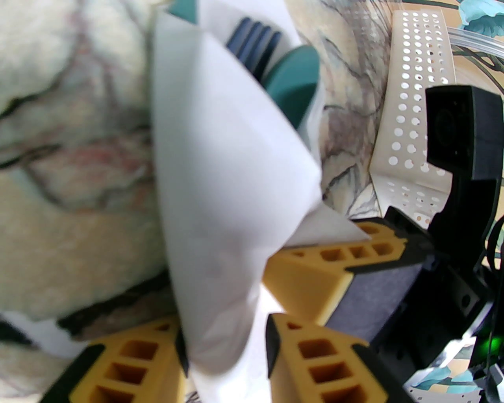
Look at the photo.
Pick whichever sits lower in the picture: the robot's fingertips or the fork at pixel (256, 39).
the robot's fingertips
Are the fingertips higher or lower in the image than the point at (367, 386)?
higher
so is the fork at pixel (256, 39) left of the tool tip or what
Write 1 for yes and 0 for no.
0
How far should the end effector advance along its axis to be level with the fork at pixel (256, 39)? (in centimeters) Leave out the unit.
2.7
